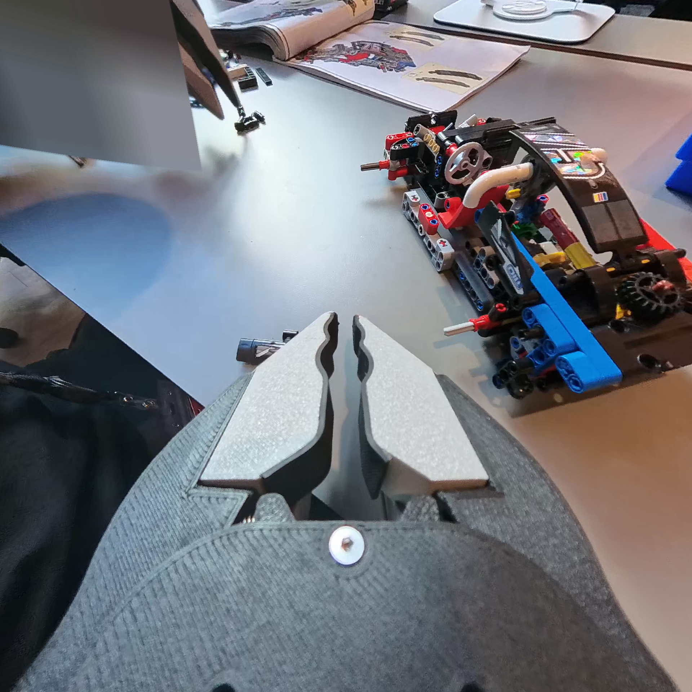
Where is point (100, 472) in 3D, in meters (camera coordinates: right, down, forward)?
(-0.147, 0.076, 0.175)

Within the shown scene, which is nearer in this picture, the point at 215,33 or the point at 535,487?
the point at 535,487

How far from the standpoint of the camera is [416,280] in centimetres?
19.6

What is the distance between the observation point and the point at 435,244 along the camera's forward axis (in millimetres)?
193

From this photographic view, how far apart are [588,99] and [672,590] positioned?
1.390 ft

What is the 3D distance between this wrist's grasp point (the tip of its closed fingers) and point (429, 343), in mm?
55

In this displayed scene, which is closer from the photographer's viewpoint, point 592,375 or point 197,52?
point 592,375

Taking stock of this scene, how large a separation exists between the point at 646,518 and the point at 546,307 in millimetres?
100

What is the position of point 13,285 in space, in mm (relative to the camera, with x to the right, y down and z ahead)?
(-1308, -236, 1143)

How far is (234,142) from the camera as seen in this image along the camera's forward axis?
0.297 m

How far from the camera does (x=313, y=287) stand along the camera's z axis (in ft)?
0.648

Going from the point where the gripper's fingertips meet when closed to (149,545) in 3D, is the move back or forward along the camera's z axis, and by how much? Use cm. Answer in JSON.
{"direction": "back", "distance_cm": 10.0}

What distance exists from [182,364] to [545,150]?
0.730 feet

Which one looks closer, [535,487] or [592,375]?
[535,487]

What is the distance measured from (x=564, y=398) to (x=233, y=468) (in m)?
0.163

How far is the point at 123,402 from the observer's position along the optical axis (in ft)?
0.677

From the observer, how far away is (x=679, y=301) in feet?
0.368

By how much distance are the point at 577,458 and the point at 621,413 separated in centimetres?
3.6

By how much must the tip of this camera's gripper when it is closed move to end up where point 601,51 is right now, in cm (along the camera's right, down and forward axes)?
(32.1, -35.6, 21.2)

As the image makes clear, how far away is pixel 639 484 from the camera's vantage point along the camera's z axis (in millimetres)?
130

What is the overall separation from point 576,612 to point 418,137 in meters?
0.278

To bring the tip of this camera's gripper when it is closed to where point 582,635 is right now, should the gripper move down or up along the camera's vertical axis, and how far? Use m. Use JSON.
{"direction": "down", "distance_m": 0.055}

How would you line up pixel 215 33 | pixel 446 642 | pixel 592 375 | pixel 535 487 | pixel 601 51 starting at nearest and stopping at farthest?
pixel 446 642
pixel 535 487
pixel 592 375
pixel 601 51
pixel 215 33

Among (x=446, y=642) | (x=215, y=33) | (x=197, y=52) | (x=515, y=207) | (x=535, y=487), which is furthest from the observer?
(x=215, y=33)

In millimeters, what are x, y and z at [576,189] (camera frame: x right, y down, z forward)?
(103, -70, 129)

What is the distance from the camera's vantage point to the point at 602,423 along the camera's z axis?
0.473 feet

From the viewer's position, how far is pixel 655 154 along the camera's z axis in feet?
0.826
